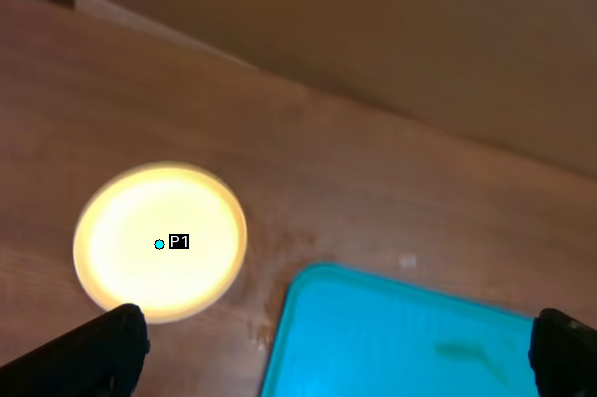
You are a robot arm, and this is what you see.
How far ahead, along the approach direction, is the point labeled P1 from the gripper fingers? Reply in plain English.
The point labeled P1: 32.1 centimetres.

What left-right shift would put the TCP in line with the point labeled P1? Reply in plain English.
Approximately 21.4 centimetres to the left.

